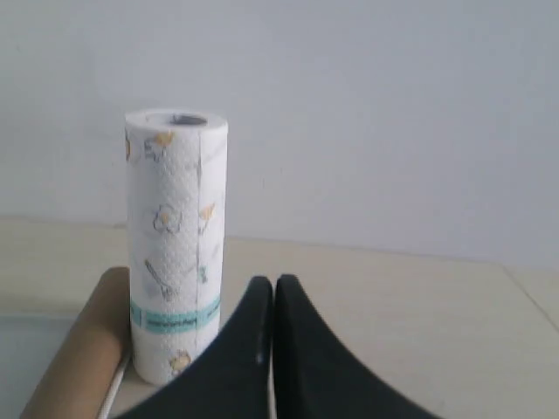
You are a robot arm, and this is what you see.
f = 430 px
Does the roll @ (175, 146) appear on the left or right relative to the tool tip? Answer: left
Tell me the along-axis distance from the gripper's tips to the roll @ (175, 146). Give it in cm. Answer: 19.8
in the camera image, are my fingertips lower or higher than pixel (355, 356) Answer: higher
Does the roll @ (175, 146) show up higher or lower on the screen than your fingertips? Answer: higher
